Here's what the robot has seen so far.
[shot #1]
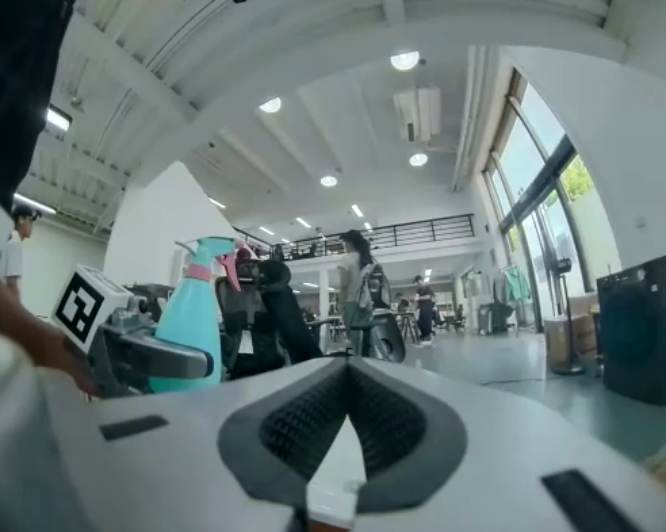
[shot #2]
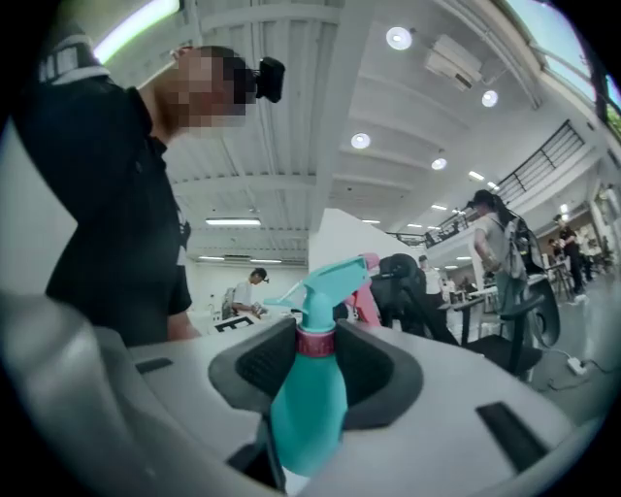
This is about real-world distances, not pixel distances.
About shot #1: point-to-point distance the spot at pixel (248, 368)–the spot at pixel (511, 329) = 5.53 m
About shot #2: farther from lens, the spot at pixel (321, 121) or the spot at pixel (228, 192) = the spot at pixel (228, 192)
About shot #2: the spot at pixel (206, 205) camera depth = 2.60 m
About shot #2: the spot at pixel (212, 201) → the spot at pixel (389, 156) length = 5.63 m
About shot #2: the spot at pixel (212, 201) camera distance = 2.51 m
